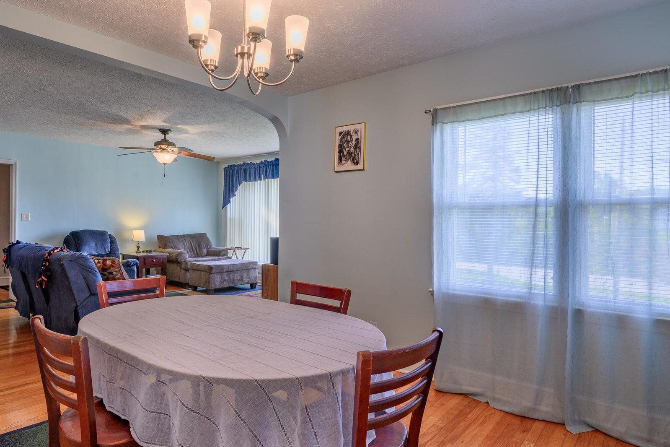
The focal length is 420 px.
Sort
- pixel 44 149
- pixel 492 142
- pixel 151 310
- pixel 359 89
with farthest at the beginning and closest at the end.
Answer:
pixel 44 149
pixel 359 89
pixel 492 142
pixel 151 310

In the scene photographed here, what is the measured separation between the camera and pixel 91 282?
11.4 ft

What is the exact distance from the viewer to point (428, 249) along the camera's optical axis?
3.22 metres

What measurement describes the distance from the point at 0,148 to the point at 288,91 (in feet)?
16.0

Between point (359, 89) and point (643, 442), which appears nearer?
point (643, 442)

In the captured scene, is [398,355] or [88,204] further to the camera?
[88,204]

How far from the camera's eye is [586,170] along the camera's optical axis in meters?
2.63

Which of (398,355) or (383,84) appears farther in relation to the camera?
(383,84)

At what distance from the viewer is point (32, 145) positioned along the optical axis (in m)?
6.03

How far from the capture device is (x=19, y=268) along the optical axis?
389cm

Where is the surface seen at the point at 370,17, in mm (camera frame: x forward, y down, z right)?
(2499, -1192, 188)

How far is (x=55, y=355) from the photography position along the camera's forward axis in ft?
5.13

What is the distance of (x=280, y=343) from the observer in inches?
58.9

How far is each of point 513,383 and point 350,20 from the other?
8.15 ft

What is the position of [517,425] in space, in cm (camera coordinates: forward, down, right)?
(261, 120, 106)

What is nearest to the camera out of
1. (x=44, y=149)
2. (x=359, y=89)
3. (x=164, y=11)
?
(x=164, y=11)

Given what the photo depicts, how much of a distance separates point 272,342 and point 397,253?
6.61ft

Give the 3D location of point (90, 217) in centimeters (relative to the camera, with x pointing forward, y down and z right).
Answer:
(676, -11, -423)

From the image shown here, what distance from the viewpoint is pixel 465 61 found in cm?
309

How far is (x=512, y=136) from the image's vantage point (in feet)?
9.44

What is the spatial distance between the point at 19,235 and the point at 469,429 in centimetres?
661

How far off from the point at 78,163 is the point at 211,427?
22.7 feet

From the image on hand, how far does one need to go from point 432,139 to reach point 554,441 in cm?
201
